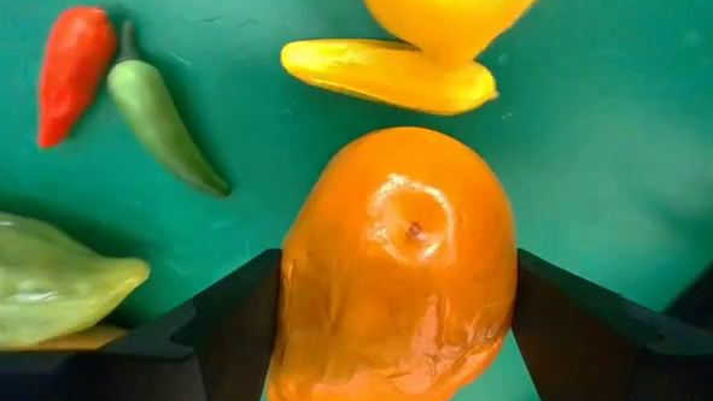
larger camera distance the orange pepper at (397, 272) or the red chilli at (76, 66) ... the red chilli
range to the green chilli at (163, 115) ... 132 millimeters
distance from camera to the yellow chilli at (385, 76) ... 119 millimeters
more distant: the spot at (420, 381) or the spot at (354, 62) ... the spot at (354, 62)
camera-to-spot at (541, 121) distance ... 129 millimeters
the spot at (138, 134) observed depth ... 133 millimeters
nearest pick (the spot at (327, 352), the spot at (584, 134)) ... the spot at (327, 352)
